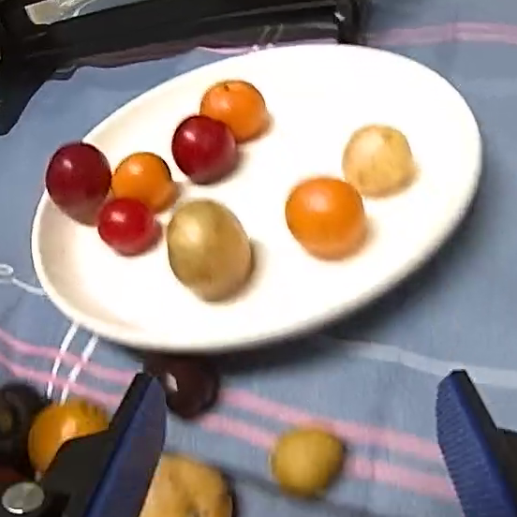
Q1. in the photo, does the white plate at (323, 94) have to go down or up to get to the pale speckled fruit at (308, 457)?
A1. Down.

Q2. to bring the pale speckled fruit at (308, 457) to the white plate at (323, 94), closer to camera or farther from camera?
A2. Farther.

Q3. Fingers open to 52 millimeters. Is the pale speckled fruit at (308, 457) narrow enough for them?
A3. Yep.

